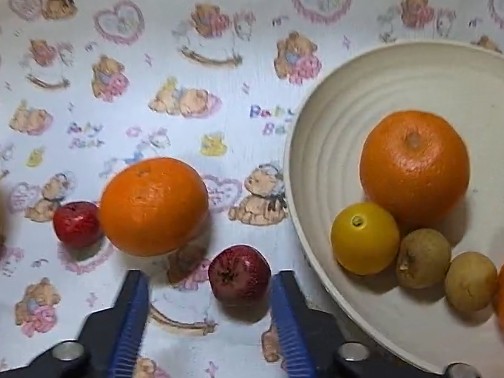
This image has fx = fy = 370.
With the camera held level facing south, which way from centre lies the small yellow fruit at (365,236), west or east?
West.
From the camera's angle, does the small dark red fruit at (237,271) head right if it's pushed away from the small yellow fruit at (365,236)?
No.
